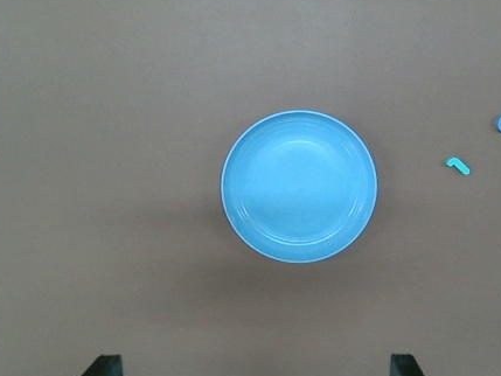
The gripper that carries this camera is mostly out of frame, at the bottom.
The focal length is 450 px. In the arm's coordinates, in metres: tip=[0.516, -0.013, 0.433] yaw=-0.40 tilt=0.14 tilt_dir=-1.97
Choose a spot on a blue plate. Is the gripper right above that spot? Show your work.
Blue plate: pixel (298, 186)
Spot straight below the gripper: (278, 164)
Offset right in the picture ≈ 0.025 m
Offset up in the picture ≈ -0.029 m
Picture right, in the arm's axes = (cos(yaw), sin(yaw)) = (cos(-0.40), sin(-0.40)) = (0.921, -0.389)
Picture up, in the arm's axes = (-sin(yaw), cos(yaw)) = (0.389, 0.921)
Move = offset right × picture right + offset up × picture up = 0.025 × (0.921, -0.389) + (-0.029) × (0.389, 0.921) = (0.012, -0.036) m
New position = tip + move = (0.516, -0.013) + (0.012, -0.036) = (0.528, -0.049) m
Distance to move = √(0.012² + (-0.036)²) = 0.038 m
Lined up (within 0.02 m)? 0.038 ≥ 0.02, so no
